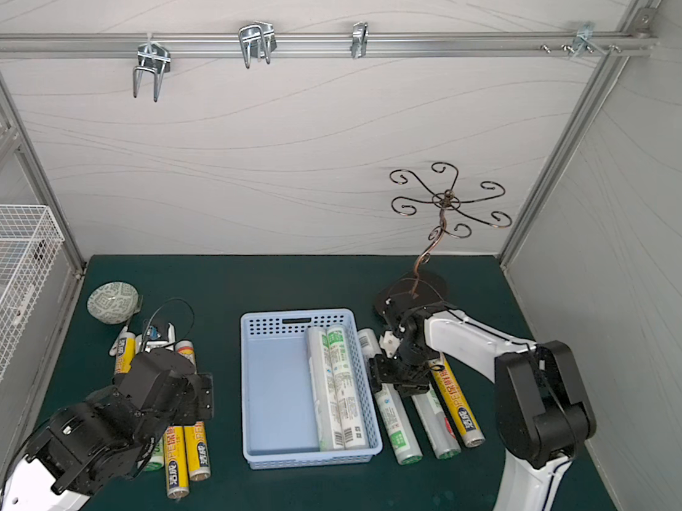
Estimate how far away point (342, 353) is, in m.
0.99
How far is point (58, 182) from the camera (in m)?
1.05
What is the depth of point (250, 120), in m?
0.95
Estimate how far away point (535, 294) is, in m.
1.17
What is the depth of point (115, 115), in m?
0.94
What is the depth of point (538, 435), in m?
0.52
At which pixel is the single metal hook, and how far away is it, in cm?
(358, 45), 79.5 cm
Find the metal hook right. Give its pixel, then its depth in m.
(584, 38), 0.782 m
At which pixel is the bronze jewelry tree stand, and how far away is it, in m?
(414, 293), 1.129 m
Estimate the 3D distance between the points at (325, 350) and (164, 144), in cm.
58.2
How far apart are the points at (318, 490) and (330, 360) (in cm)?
27.3
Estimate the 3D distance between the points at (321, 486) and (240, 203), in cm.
68.2
